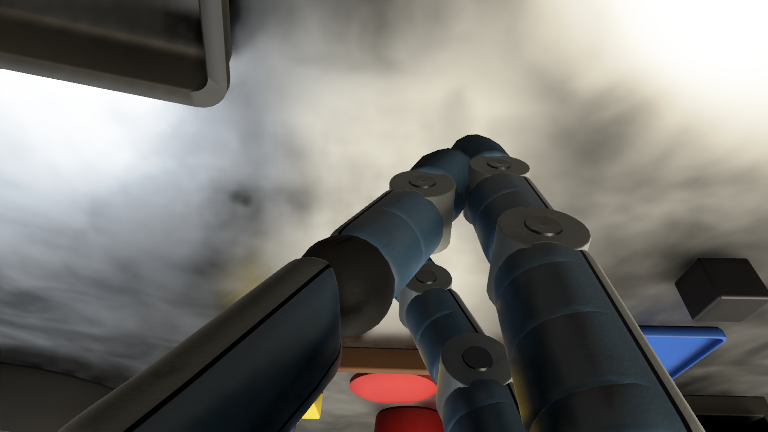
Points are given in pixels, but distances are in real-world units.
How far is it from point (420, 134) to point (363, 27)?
0.177 feet

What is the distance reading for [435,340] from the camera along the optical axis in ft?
0.354

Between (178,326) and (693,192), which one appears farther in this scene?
(178,326)

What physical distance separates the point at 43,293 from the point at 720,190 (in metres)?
0.441

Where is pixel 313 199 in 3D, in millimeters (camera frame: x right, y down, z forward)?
(-38, -9, 223)

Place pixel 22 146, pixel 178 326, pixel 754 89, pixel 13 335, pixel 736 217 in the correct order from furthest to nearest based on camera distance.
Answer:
pixel 13 335 > pixel 178 326 > pixel 736 217 > pixel 22 146 > pixel 754 89

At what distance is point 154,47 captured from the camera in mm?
155

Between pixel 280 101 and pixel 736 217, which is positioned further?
pixel 736 217

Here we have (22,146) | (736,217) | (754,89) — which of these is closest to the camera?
(754,89)

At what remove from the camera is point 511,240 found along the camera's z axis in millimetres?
78

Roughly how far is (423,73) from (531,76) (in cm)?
4.3

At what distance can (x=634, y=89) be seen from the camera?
0.168 m

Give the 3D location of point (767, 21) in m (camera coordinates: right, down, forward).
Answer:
(0.135, -0.069, 0.146)

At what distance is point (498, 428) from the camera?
83mm

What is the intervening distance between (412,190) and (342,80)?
0.300ft

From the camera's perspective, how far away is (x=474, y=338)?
105mm

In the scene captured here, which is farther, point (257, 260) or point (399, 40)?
point (257, 260)

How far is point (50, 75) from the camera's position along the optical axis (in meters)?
0.143

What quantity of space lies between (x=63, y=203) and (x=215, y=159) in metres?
0.102

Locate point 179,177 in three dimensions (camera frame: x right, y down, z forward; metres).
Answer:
(-0.105, -0.020, 0.213)

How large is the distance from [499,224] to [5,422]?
0.511m

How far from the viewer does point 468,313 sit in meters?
0.115

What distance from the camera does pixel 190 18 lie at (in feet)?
0.488
